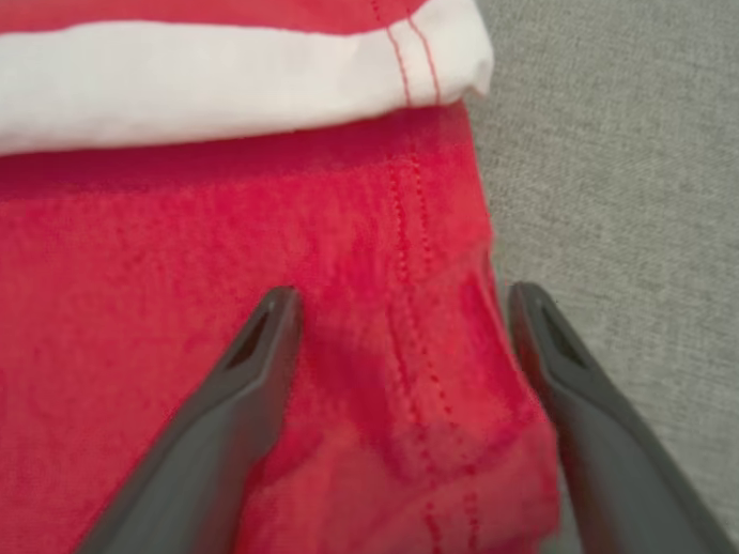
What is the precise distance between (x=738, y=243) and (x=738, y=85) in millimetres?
44

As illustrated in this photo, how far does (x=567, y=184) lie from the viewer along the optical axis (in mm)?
107

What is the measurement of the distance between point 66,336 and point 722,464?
119mm

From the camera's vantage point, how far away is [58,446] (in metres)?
0.091

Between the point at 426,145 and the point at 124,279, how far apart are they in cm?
6.6

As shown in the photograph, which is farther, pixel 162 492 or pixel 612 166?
pixel 612 166

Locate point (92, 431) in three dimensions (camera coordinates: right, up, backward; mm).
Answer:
(-48, -27, -92)

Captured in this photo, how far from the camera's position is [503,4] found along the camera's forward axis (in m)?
0.133

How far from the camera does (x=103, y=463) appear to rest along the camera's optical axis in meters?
0.089

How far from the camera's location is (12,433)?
0.092 m

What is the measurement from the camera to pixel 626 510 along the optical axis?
0.063m

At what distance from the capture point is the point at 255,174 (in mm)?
111

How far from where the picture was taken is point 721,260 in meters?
0.101

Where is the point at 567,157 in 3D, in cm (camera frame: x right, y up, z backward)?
(4.2, 2.5, -11.0)

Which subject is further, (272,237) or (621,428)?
(272,237)

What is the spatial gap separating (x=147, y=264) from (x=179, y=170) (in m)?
0.022

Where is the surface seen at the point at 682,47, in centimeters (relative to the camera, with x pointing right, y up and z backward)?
(7.8, 5.7, -12.5)

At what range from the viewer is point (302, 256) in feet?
0.342

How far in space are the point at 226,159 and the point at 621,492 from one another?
0.308ft

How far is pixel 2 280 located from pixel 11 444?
32 millimetres
